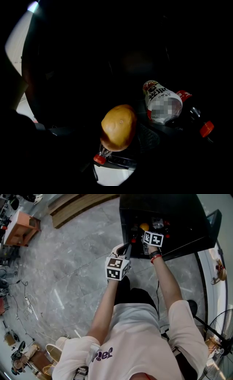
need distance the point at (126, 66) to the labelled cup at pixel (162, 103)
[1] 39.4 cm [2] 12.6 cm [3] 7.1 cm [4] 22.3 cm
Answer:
[4] 22.3 cm
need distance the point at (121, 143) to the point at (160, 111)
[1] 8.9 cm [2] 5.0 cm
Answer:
[1] 8.9 cm
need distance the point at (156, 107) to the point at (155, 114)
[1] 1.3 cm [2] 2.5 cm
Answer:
[1] 1.3 cm
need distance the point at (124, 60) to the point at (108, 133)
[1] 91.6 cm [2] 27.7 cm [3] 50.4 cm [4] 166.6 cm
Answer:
[2] 27.7 cm
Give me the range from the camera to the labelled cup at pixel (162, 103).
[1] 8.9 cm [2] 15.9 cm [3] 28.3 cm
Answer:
[1] 8.9 cm
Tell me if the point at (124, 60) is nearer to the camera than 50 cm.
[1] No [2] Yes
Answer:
[2] Yes
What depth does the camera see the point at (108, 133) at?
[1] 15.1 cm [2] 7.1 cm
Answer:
[2] 7.1 cm
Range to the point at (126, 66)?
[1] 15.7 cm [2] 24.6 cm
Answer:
[2] 24.6 cm
